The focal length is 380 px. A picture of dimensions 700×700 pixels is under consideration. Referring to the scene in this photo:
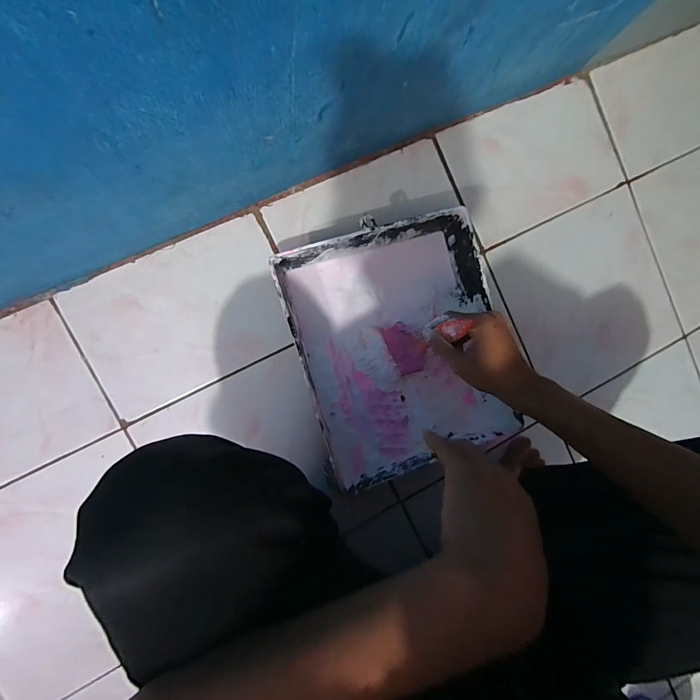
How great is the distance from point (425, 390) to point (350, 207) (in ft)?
0.985

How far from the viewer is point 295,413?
0.575 metres

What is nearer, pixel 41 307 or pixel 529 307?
pixel 41 307

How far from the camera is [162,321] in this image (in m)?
0.530

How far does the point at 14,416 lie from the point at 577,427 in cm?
67.4

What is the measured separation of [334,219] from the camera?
56.9 cm

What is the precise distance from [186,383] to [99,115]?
1.155 ft

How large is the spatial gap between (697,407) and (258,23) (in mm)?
888

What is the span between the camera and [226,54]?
261 mm

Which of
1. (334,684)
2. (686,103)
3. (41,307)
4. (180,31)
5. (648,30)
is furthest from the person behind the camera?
(686,103)

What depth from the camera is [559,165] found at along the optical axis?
61.2 cm

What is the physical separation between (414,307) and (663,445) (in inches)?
13.36

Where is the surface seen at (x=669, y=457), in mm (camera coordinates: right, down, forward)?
(277, 93, 323)

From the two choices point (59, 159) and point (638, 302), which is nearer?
point (59, 159)

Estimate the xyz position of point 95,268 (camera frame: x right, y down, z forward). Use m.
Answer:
(-0.339, -0.109, 0.504)

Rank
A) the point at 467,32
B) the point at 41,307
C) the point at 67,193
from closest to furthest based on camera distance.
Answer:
1. the point at 67,193
2. the point at 467,32
3. the point at 41,307

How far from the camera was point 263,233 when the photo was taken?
551 mm

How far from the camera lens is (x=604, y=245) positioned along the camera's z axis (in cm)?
63.7

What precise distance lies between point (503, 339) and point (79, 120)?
41.1 centimetres

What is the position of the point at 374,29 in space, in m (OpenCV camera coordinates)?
(0.020, -0.262, 0.305)

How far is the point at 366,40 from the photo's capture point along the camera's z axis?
1.037 feet

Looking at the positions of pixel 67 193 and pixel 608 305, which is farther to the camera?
pixel 608 305

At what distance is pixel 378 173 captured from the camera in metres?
0.577
